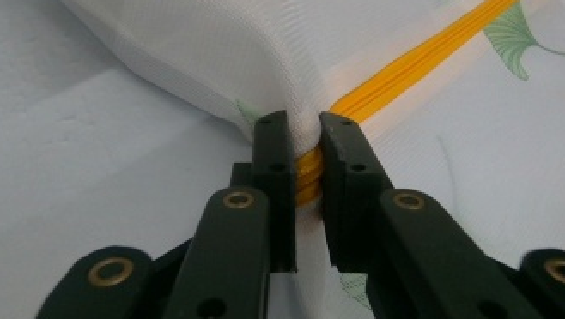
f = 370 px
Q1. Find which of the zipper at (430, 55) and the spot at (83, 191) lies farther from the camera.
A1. zipper at (430, 55)

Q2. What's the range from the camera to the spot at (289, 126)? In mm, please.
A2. 108

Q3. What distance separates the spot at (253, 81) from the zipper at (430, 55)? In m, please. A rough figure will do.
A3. 0.11

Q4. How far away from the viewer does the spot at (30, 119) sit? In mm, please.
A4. 114

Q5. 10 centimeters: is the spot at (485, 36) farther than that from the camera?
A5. Yes.

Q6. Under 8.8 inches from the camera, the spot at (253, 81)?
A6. Yes.

